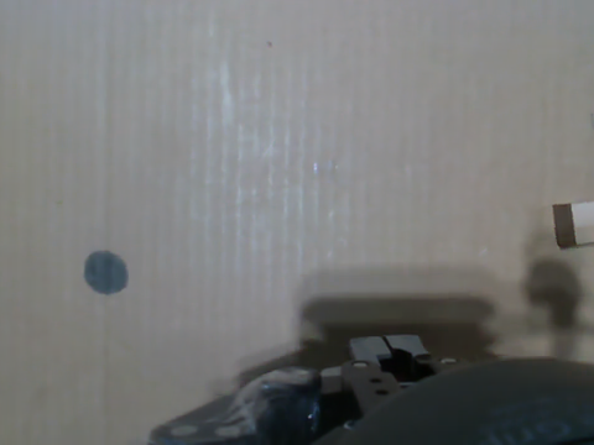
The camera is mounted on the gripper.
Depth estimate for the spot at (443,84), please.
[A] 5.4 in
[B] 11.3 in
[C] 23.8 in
[B]
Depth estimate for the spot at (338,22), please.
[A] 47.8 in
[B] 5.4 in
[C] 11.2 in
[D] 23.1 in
[C]
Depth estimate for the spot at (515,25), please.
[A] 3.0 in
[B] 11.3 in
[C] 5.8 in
[B]
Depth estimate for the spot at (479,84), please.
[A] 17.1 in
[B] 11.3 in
[B]
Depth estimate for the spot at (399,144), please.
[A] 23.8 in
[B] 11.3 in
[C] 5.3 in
[B]
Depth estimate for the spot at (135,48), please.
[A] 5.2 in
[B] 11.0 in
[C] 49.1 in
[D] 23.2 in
[B]
